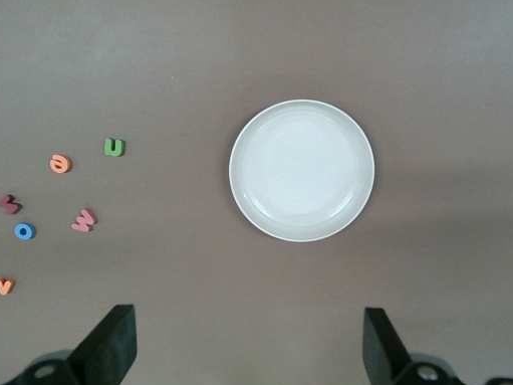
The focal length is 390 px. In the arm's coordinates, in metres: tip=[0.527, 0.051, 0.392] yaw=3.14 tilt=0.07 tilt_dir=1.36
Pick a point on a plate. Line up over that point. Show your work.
Plate: pixel (301, 162)
Where the gripper would land: (272, 165)
Gap right in the picture ≈ 0.042 m
Gap up in the picture ≈ 0.004 m
Picture right, in the arm's axes = (cos(yaw), sin(yaw)) = (cos(3.14), sin(3.14)) = (-1.000, 0.002)
Picture up, in the arm's axes = (-sin(yaw), cos(yaw)) = (-0.002, -1.000)
Move = gap right × picture right + gap up × picture up = 0.042 × (-1.000, 0.002) + 0.004 × (-0.002, -1.000) = (-0.042, -0.004) m
New position = tip + move = (0.527, 0.051) + (-0.042, -0.004) = (0.485, 0.047) m
Distance to move = √((-0.042)² + (-0.004)²) = 0.042 m
Already lined up (within 0.02 m)? 0.042 ≥ 0.02, so no
